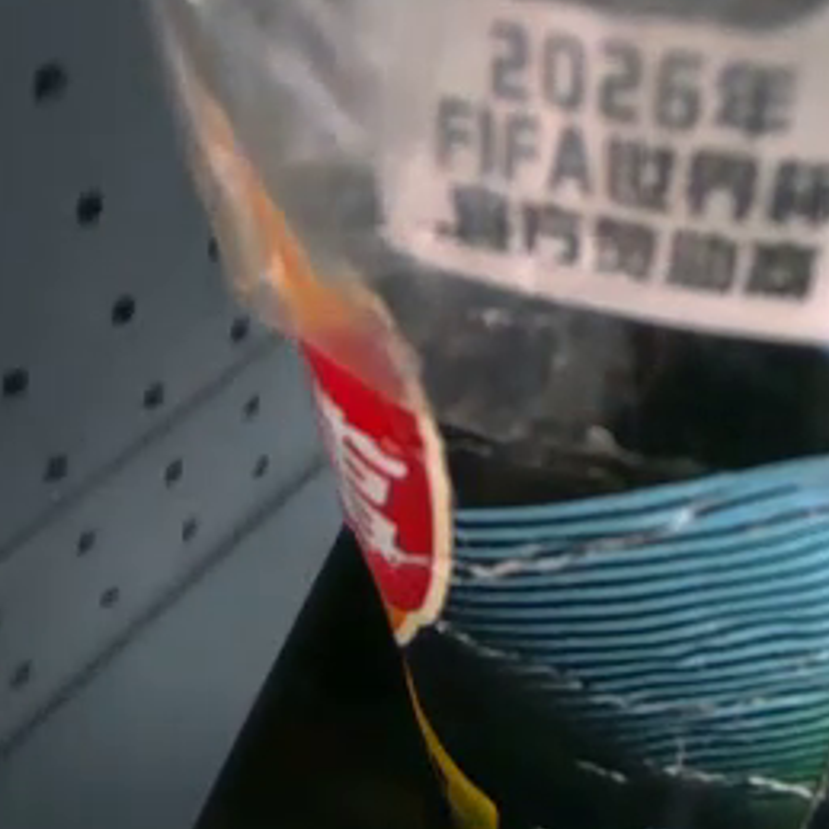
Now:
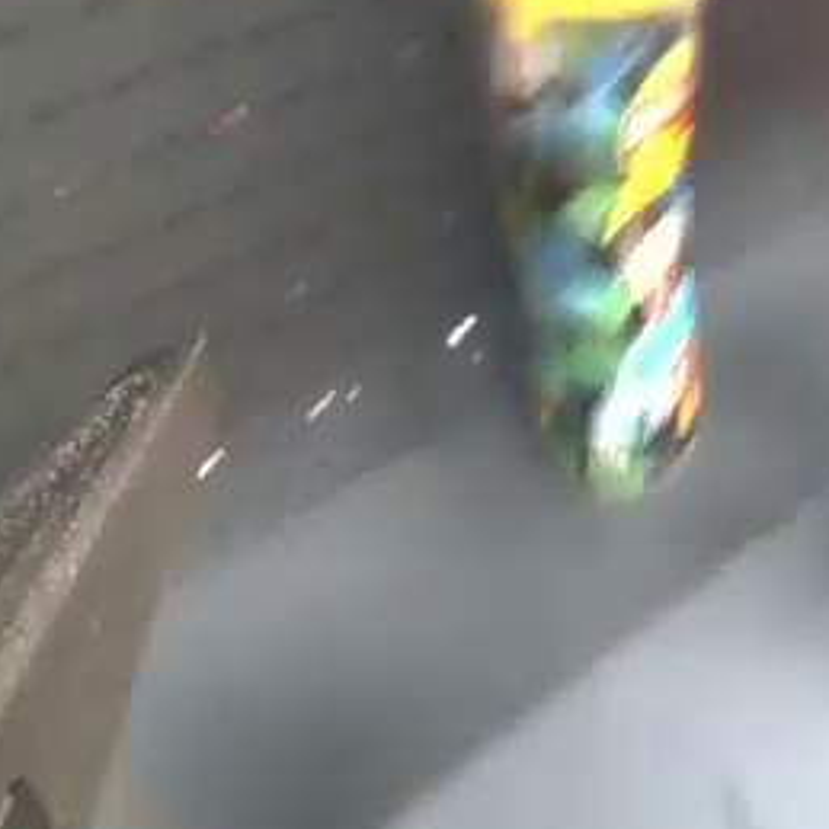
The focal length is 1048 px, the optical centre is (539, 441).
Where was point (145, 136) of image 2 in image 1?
out of view
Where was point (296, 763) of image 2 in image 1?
out of view
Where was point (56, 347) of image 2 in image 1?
out of view
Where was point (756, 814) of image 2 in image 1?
out of view
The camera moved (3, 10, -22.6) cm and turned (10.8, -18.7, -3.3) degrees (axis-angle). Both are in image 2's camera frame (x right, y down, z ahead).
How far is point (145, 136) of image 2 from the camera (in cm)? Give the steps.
Match in image 1: out of view, so can't triangulate
Depth ≈ 33.5 cm
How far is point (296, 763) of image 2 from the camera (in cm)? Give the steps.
Match in image 1: out of view, so can't triangulate
Depth ≈ 33.7 cm
